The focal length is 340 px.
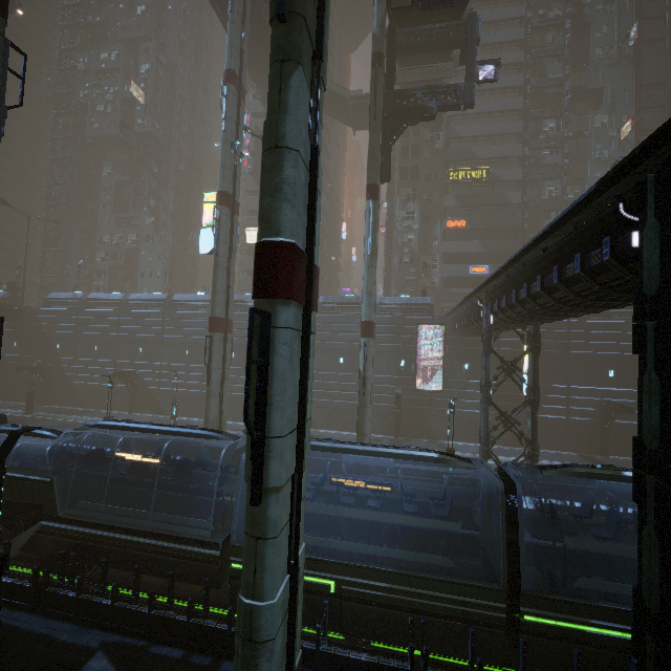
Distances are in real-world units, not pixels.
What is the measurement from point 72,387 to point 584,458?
54405 mm

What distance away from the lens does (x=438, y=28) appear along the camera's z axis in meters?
25.4

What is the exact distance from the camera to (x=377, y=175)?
22047 millimetres

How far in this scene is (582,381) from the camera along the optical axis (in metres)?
30.5

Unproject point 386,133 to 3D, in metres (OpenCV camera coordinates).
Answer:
(3.47, -13.77, 22.89)

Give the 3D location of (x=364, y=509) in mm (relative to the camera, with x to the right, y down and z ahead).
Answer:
(948, 5705, 11031)

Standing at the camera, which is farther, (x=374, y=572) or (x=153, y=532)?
(x=153, y=532)

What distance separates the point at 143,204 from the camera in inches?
2389

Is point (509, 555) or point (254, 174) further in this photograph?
point (254, 174)

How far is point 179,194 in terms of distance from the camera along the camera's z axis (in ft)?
201

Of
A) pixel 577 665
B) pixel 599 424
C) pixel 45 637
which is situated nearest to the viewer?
pixel 577 665

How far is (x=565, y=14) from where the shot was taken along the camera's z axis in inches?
1658

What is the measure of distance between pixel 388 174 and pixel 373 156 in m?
1.61

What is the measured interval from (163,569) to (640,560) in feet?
42.0

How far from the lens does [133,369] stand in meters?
39.2

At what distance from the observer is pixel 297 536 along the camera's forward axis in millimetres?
6965

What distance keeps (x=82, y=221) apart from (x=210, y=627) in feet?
236

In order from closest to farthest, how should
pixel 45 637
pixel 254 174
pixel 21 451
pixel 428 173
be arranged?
pixel 45 637, pixel 21 451, pixel 428 173, pixel 254 174

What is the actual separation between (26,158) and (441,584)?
9861 centimetres

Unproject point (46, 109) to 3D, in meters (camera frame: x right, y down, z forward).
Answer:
(-62.04, -48.53, 72.06)

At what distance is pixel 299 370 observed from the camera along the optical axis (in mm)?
6961

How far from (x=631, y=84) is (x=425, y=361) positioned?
45246mm

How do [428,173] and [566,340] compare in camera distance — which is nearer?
[566,340]
